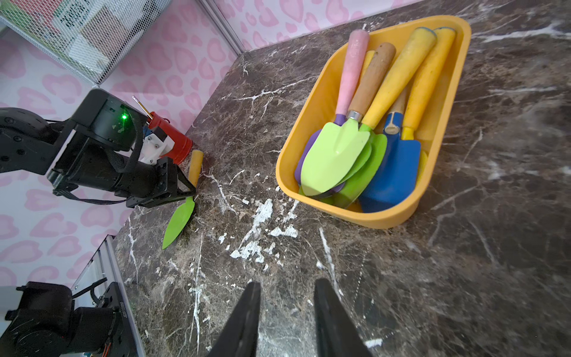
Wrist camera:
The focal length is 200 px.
How far apart, point to point, are the spot at x=269, y=24 and the spot at x=327, y=223 in centimeters? Format: JSON
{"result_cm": 60.7}
How far apart, point to point, are the spot at x=103, y=298 and the spot at x=199, y=166 in centimeters? Format: JSON
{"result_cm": 33.1}
How far apart, point to point, are the spot at x=278, y=239 and the spot at x=95, y=212 in centimeters? Format: JSON
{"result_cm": 61.5}
From the camera, how far is the spot at x=269, y=24 in centimeters? Format: JSON
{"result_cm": 60.3}
How far is the spot at x=222, y=91 from where the picture was taken in centimeters? Format: JSON
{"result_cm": 65.6}
Out of the spot at x=278, y=239 and the spot at x=199, y=166, which is closer in? Format: JSON
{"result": "spot at x=278, y=239"}
